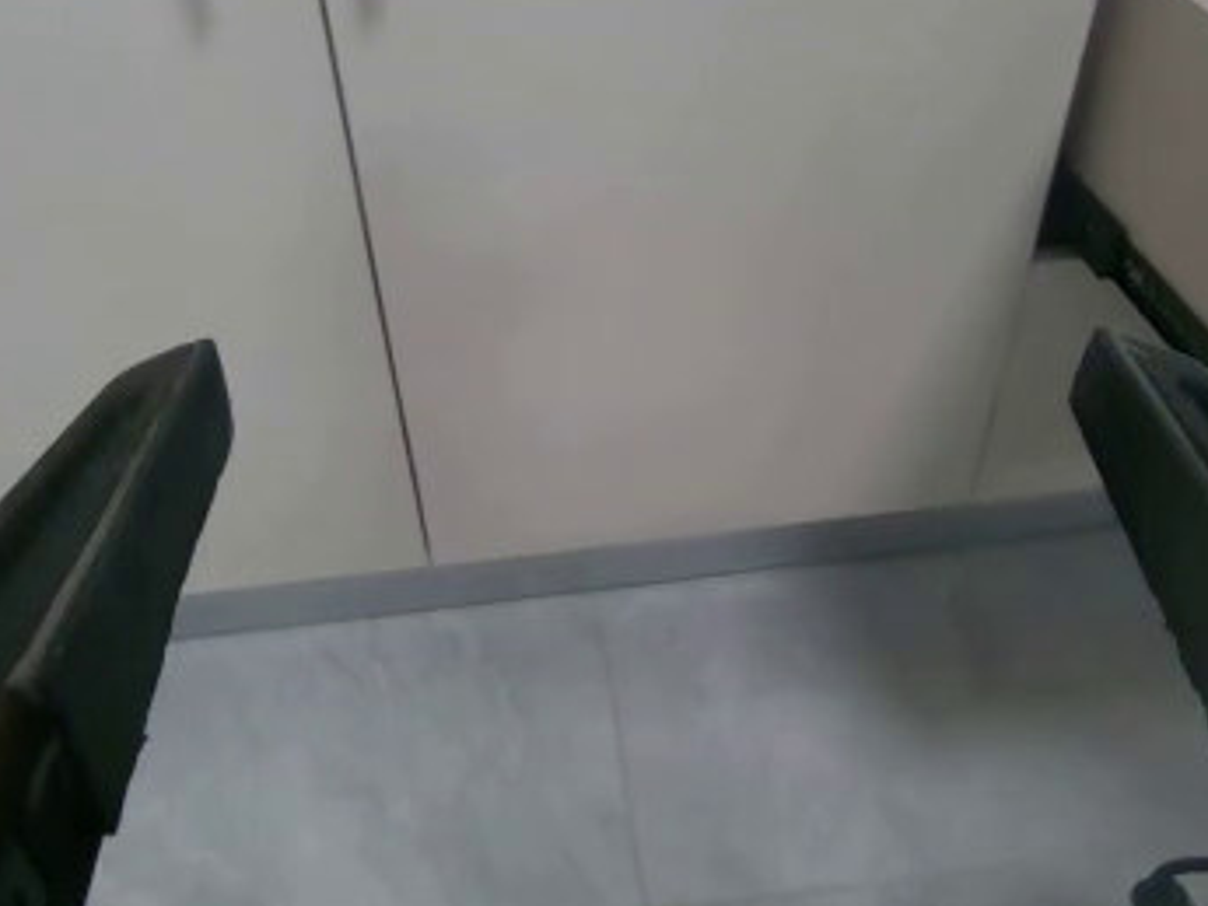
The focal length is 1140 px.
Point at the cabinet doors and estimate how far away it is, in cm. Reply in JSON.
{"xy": [618, 169], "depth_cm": 63.9}
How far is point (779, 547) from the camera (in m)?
0.986
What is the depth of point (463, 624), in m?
0.976
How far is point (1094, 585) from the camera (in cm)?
96.1
